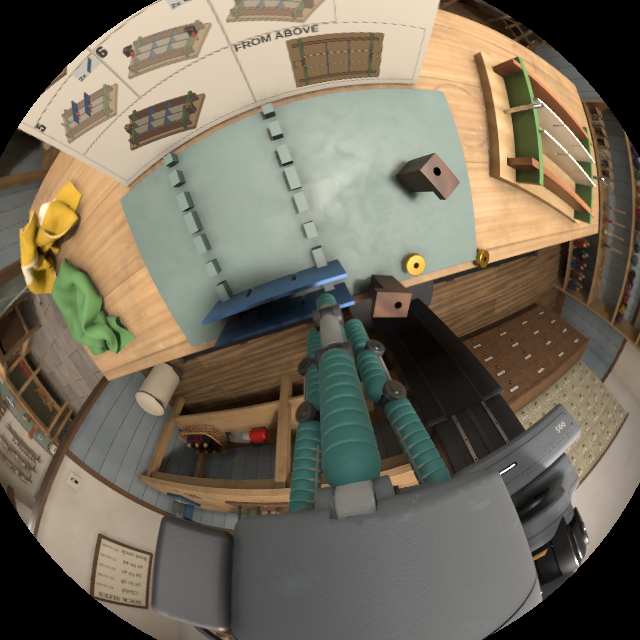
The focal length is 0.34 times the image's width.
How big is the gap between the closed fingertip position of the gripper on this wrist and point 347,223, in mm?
140

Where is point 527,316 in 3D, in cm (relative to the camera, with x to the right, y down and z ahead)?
(178.1, -3.0, 124.8)

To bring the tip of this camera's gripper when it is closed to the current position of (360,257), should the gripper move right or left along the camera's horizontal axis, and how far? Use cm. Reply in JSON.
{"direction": "right", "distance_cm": 4.0}

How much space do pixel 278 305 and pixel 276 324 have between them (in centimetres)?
4.9

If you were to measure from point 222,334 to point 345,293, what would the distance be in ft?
0.530

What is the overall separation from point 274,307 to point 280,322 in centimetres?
4.7

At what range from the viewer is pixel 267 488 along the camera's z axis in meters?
0.796

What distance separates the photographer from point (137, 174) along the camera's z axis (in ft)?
0.554

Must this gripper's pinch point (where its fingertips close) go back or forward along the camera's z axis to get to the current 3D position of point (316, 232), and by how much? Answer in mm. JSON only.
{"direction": "forward", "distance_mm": 52}

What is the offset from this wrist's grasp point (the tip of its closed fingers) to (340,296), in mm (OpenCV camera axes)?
(12, -34, 68)

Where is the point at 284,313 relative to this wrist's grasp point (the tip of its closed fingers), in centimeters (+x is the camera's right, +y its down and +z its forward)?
(-5.2, -1.5, 7.5)

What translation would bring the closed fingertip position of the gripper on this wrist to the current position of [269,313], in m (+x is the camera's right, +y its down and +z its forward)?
(-0.074, -0.016, 0.088)

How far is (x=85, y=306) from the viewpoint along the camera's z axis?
8.40 inches

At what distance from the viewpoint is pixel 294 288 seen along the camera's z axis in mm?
216

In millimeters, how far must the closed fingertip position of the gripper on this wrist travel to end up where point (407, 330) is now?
710

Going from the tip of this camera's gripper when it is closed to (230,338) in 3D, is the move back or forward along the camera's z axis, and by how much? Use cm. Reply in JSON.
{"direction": "forward", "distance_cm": 6.4}

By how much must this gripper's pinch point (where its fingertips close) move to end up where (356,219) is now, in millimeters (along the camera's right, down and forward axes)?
(33, -128, 62)

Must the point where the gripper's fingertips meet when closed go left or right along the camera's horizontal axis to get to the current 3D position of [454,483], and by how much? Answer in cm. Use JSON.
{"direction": "right", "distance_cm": 1.9}

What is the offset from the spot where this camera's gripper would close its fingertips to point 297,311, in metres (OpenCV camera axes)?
(-0.036, -0.017, 0.068)

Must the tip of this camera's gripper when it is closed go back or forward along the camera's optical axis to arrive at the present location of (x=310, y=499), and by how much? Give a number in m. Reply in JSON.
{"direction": "back", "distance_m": 0.097}
